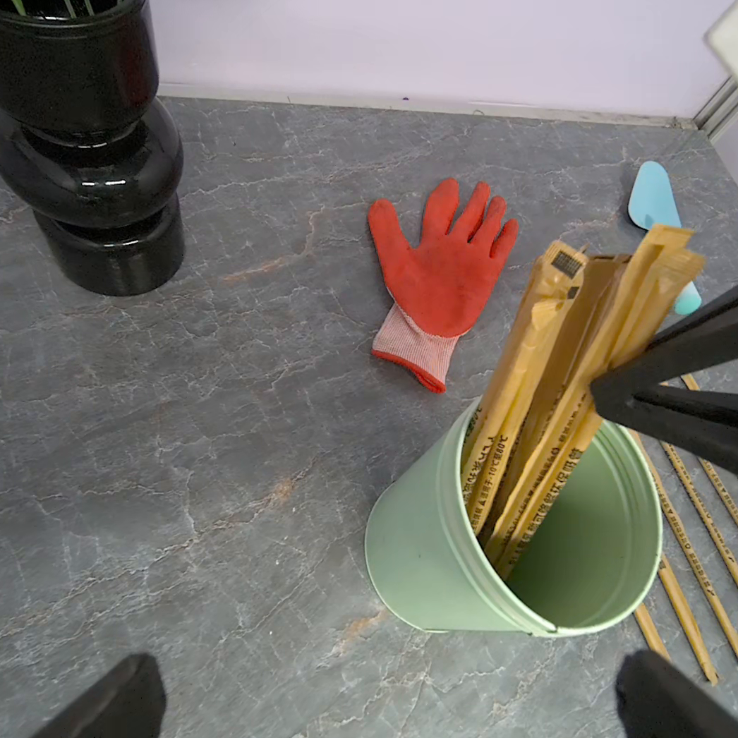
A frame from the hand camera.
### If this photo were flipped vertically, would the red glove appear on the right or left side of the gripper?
right

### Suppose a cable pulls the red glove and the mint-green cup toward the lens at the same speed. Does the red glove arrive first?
no

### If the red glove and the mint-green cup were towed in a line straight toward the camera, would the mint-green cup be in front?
yes

